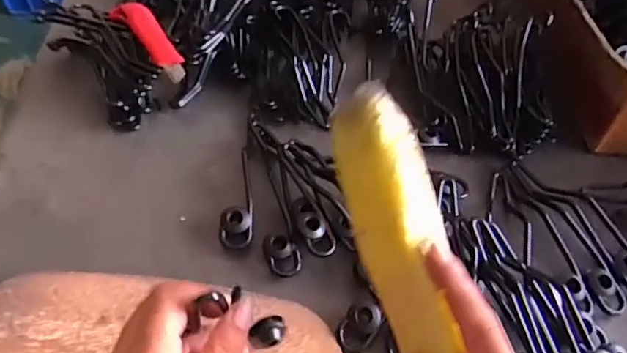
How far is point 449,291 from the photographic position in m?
0.28

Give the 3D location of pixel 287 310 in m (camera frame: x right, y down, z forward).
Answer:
(-0.026, 0.134, 0.500)

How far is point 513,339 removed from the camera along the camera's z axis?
467 millimetres

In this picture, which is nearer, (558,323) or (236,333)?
(236,333)

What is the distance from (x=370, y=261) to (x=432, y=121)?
0.39 metres

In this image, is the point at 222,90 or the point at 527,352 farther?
the point at 222,90

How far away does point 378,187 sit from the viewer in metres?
0.29

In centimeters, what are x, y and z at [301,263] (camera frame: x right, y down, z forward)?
(-1.3, 9.2, 53.5)

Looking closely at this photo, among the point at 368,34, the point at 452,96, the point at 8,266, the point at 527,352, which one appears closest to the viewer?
the point at 527,352

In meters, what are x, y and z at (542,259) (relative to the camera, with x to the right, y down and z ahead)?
(0.259, 0.094, 0.567)

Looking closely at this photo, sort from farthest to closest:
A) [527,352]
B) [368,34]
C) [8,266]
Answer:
[368,34] → [8,266] → [527,352]

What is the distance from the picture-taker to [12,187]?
0.57 metres

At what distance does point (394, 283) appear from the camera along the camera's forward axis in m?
0.29

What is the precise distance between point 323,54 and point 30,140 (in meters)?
0.39

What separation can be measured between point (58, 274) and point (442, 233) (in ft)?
1.32

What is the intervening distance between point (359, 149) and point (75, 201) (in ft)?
1.34

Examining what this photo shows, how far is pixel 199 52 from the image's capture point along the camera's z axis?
66.0cm

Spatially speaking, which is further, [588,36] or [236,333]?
[588,36]

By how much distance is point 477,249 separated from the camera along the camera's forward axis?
510mm

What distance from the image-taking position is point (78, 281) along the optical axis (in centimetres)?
50.5

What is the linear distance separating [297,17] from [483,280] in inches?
17.26

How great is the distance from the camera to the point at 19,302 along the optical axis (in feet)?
1.60

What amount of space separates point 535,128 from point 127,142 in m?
0.52
